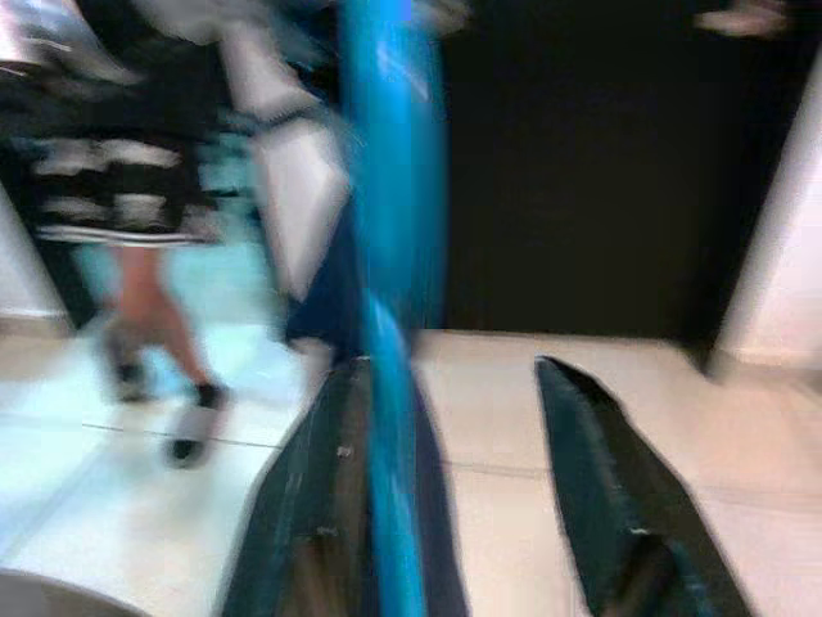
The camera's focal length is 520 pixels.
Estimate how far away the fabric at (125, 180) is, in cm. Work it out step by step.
Physical size ≈ 19.1 cm
Edges: (125, 136), (125, 244)
Size in pixels = 244 - 136 = 108 px
Depth = focal length * physical size / size in pixels = 520 * 19.1 / 108 = 92.0 cm
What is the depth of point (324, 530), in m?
0.07
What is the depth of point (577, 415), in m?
0.09
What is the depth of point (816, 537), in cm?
90.9
